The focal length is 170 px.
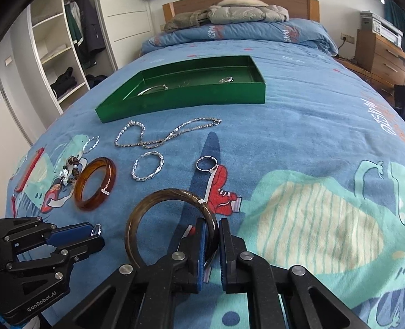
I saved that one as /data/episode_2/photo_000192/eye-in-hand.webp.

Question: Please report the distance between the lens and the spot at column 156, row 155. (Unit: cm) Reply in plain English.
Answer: Somewhere near 18.8 cm.

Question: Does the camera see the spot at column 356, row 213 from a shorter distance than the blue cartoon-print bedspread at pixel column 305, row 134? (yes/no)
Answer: Yes.

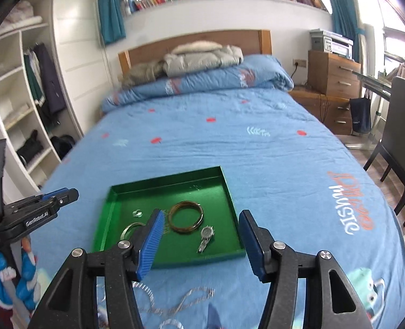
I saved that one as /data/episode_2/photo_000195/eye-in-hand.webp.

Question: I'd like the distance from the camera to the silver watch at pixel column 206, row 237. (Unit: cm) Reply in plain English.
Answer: The silver watch at pixel column 206, row 237 sits about 27.4 cm away.

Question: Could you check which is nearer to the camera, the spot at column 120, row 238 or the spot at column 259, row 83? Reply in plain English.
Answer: Looks like the spot at column 120, row 238.

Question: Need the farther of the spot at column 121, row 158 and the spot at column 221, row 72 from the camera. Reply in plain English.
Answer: The spot at column 221, row 72 is more distant.

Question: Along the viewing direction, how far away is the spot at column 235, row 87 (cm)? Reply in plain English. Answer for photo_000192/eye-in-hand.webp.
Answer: I'd estimate 21.7 cm.

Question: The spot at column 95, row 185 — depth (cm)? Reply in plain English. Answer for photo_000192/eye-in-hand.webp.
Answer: It's 18.7 cm away.

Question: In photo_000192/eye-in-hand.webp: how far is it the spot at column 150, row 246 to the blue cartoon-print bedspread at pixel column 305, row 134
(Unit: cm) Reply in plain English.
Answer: 20.1 cm or so.

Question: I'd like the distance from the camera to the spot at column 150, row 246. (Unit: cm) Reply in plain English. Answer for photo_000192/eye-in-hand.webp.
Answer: Estimated at 12.2 cm.

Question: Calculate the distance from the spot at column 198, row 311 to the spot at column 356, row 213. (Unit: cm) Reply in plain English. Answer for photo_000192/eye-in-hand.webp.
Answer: approx 15.4 cm

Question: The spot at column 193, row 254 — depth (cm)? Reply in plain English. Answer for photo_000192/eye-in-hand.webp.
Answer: About 7.3 cm.

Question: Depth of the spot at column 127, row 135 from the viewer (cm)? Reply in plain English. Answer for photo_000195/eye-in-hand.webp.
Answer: It's about 72.0 cm away.

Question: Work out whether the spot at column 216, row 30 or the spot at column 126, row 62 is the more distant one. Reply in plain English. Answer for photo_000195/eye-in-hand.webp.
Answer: The spot at column 126, row 62 sits farther back.

